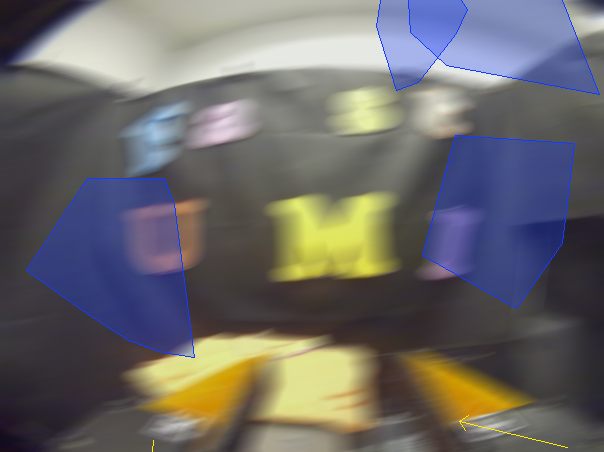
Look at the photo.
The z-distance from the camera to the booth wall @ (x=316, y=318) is 92.4 cm.
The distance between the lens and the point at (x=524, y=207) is 72.8 cm.
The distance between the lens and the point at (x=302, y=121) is 91.2 cm.
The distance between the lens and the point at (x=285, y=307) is 93.5 cm.
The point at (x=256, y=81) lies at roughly 92.8 cm from the camera.
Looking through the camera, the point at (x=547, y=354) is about 50.9 cm away.
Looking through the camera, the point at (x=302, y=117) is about 91.2 cm away.
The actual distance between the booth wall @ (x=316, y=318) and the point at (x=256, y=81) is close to 109.6 cm.
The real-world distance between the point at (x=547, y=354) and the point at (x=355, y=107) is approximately 125.9 cm.
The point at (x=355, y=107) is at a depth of 89.3 cm.
